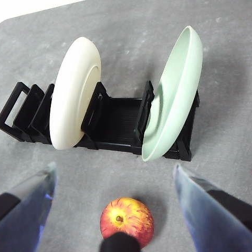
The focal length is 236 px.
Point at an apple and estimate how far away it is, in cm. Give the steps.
Pixel: (126, 218)
Edges: (101, 213), (153, 227)
Apparent span = √((153 − 101)² + (227 − 213)²) = 54 px
Physical span ≈ 7.5 cm
Depth = focal length × physical span / apparent span = 236 × 7.5 / 54 = 32.8 cm
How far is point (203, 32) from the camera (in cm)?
51.5
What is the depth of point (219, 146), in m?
0.380
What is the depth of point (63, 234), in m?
0.405
